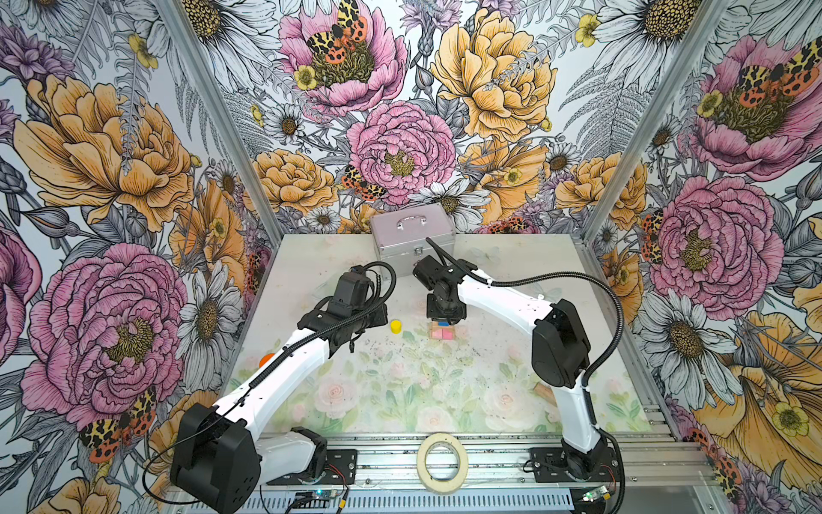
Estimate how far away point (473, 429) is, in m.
0.814
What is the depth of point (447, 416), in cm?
82.9
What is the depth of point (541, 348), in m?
0.535
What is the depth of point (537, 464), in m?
0.759
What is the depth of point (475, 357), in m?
0.935
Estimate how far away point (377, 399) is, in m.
0.851
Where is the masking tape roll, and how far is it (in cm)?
(457, 481), 70.8 cm
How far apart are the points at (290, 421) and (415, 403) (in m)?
0.314
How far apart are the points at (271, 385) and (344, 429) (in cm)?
41.2
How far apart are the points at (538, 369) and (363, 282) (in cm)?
36.1
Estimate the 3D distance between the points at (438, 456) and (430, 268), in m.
0.454
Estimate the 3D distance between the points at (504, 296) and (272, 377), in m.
0.405
